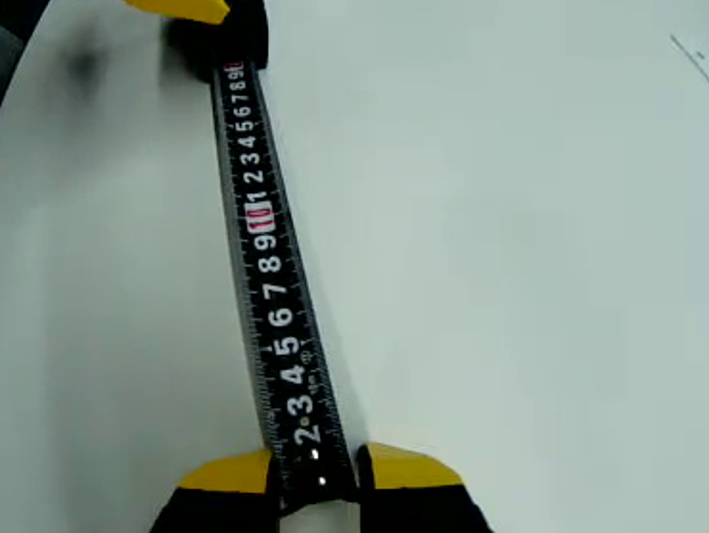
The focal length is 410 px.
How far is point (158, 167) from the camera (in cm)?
18.0
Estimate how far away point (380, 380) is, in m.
0.137
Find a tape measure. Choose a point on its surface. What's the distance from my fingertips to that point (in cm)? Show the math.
Where the fingertips would meet: pixel (333, 443), depth ≈ 12.5 cm
Tape measure: pixel (297, 407), depth ≈ 11.6 cm
Forward = object depth - fingertip depth = 11.6 - 12.5 = -0.9 cm
Right of the fingertips ≈ -1.1 cm
Down from the fingertips ≈ -1.7 cm
Straight-line distance = √(forward² + right² + down²) = √((-0.9)² + (-1.1)² + (-1.7)²) = 2.2 cm
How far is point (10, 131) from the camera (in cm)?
20.7
